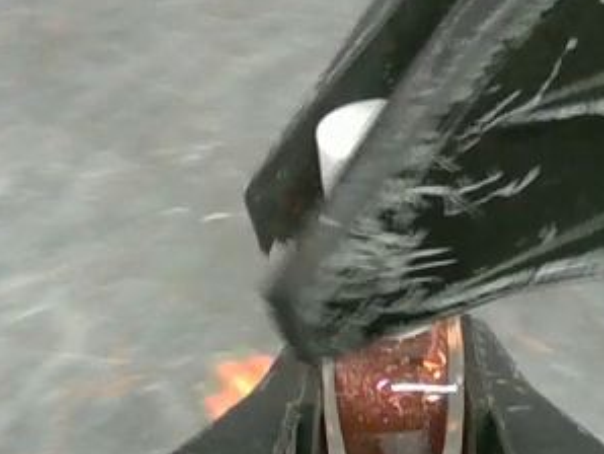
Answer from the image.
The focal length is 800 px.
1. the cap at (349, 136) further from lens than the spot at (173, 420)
no
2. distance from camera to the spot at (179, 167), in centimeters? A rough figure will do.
56
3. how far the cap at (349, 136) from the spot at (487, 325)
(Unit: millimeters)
444
